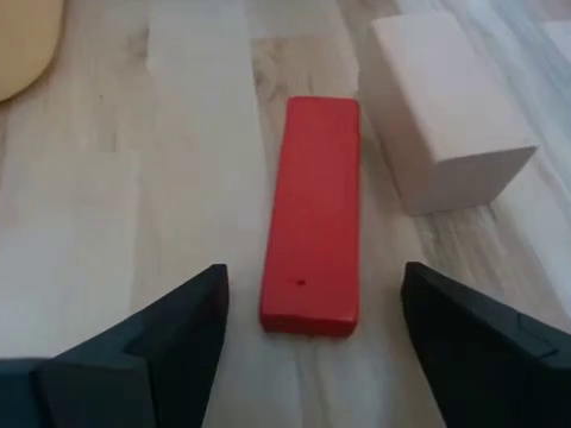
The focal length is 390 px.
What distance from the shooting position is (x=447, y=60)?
109 mm

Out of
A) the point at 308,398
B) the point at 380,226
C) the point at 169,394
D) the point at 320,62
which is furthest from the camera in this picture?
the point at 320,62

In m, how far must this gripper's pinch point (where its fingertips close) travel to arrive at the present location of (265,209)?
0.03

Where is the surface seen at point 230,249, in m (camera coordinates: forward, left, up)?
(0.108, 0.015, -0.010)

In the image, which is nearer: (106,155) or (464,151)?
(464,151)

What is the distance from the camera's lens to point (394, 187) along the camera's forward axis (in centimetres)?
11.8

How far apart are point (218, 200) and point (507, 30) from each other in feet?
0.43

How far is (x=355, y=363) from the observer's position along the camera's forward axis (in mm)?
93

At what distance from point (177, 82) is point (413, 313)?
0.11m

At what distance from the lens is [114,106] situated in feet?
0.44

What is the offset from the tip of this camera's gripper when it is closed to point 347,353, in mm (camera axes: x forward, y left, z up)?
(-15, -6, -15)

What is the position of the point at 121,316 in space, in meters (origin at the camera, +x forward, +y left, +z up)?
(0.099, 0.042, -0.027)

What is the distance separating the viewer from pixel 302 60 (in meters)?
0.14

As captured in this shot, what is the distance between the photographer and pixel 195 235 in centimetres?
11.0

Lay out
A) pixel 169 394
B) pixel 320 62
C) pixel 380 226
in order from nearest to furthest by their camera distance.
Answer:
1. pixel 169 394
2. pixel 380 226
3. pixel 320 62

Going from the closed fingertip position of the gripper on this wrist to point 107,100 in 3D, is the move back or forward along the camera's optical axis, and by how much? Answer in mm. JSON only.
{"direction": "forward", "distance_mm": 26}

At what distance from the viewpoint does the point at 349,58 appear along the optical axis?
5.71 inches

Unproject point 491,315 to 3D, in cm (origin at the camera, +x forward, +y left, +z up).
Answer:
(7.4, -4.0, -2.0)

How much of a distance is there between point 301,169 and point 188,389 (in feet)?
0.20

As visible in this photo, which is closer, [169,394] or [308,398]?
[169,394]

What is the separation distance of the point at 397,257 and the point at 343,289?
0.083 feet

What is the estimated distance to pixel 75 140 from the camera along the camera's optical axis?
12.7cm

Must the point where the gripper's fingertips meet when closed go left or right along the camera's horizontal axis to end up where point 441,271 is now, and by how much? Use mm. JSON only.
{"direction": "right", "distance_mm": 33}

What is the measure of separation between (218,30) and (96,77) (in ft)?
0.16

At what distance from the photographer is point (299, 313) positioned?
0.09m

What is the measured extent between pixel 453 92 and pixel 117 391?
0.10 m

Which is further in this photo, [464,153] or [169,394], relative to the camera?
[464,153]
